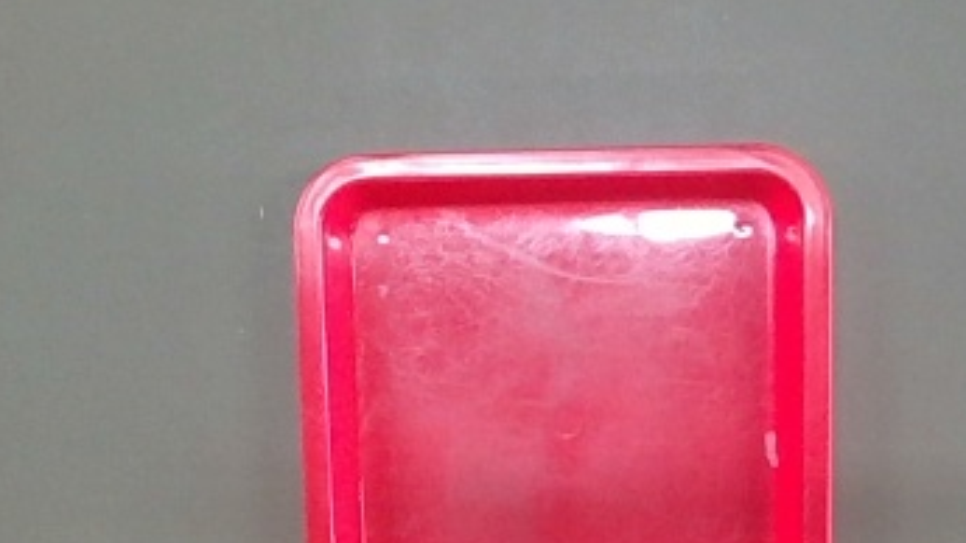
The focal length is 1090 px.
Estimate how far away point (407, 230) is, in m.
0.566
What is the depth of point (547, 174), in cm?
54.3
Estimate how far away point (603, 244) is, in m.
0.564
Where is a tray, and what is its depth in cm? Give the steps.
Location: (564, 351)
Edge pixels: (306, 473), (830, 473)
Apparent size = 830 − 306 = 524 px
Actual size ≈ 26.6 cm
Distance = focal length × actual size ÷ apparent size = 1090 × 26.6 ÷ 524 = 55.3 cm
